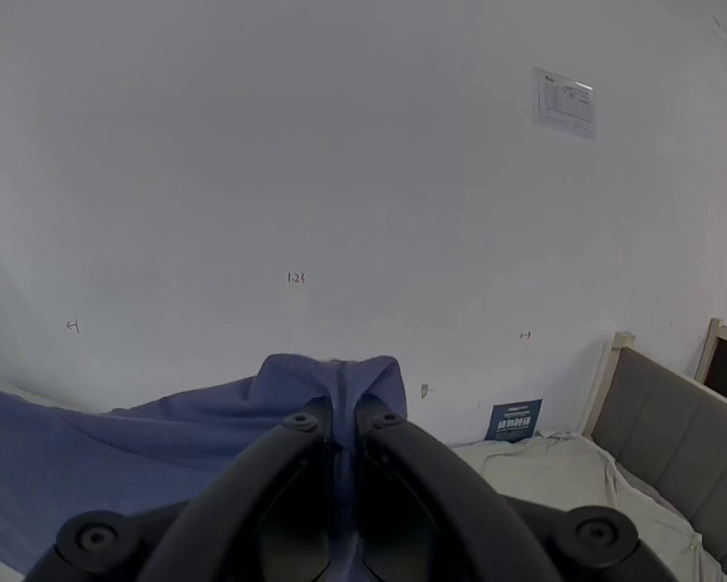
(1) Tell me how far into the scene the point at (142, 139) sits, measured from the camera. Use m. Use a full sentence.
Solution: The distance from the camera to the point at (142, 139) comes out to 0.624 metres.
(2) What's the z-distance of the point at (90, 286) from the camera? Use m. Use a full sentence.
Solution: The distance from the camera to the point at (90, 286) is 0.694 metres.
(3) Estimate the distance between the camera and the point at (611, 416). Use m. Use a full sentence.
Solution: Measured from the camera, the point at (611, 416) is 0.802 metres away.
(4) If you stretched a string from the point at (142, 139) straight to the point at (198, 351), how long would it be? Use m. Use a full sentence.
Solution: Taking depth into account, the point at (142, 139) and the point at (198, 351) are 0.528 metres apart.
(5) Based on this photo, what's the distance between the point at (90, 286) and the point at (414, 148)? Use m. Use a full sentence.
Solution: The estimated distance from the point at (414, 148) to the point at (90, 286) is 0.881 metres.
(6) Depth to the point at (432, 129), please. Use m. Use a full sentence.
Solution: The z-distance from the camera to the point at (432, 129) is 0.703 metres.
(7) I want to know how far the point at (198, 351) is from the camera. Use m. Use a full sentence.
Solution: The point at (198, 351) sits 0.766 metres from the camera.
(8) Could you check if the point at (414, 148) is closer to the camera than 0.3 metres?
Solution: no
